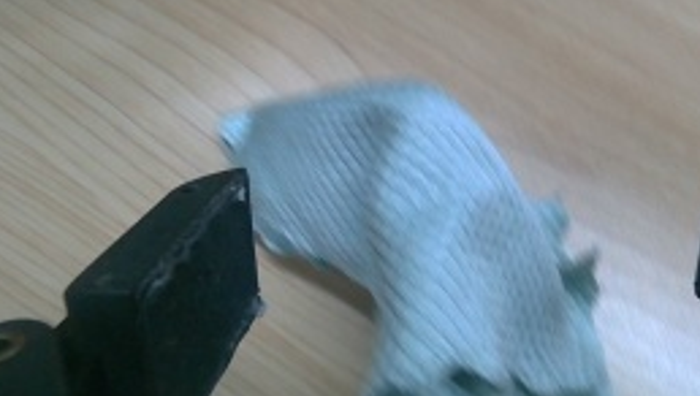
Prompt: Estimate depth: the spot at (x=587, y=221). Give it in mm. Roughly is fine. Return JSON.
Response: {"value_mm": 166}

Prompt: What distance separates the spot at (x=6, y=280) from the camera (mm)? Roughly is fine. Return JSON.
Response: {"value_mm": 182}

Prompt: ok so the spot at (x=188, y=332) and the spot at (x=525, y=99), which one is further away from the camera in this shot
Return JSON.
Response: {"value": "spot at (x=525, y=99)"}

Prompt: Do you think the spot at (x=118, y=115) or the spot at (x=318, y=375) is closer to the camera? Return JSON.
Response: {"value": "spot at (x=318, y=375)"}

